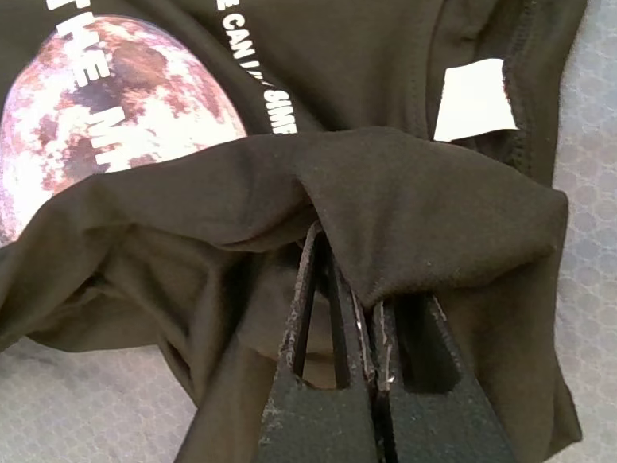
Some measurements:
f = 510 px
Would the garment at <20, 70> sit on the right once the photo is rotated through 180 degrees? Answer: yes
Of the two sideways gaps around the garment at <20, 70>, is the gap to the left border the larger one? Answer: no
